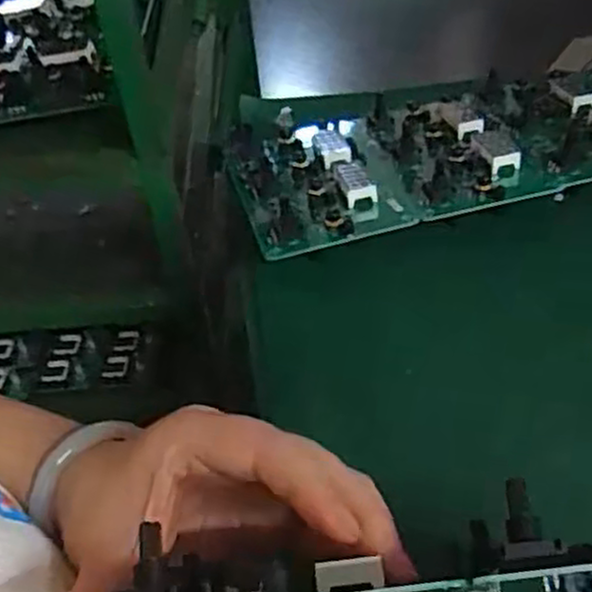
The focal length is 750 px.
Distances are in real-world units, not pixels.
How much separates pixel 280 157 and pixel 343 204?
8.7cm

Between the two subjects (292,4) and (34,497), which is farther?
(292,4)

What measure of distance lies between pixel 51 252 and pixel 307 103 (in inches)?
10.81

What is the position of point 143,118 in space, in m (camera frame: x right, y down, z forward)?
(-0.105, -0.123, 0.555)

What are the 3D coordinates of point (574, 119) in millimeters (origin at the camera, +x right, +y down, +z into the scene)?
(203, -128, 547)

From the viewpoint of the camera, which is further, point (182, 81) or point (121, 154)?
point (182, 81)

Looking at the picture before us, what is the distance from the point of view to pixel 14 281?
2.302 ft

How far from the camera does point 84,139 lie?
59.2 centimetres

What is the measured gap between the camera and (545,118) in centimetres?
56.0

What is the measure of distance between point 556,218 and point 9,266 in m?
0.48

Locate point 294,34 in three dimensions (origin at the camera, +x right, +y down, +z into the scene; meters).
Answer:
(0.004, -0.872, 2.652)

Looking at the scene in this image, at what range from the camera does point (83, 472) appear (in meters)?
0.29

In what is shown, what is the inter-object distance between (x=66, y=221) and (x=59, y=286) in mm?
111

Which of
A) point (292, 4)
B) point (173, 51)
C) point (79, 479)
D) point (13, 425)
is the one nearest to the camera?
point (79, 479)

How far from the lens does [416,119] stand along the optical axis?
1.928 feet

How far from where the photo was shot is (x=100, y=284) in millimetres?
690

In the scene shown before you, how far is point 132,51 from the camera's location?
52.1 centimetres

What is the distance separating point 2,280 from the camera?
705 mm

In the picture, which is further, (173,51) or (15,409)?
(173,51)

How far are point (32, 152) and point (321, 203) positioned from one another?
243 mm

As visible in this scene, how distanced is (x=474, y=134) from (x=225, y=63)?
59.2 cm

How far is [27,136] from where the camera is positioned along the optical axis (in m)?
0.60

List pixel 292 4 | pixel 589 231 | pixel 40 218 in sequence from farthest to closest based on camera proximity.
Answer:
1. pixel 292 4
2. pixel 40 218
3. pixel 589 231
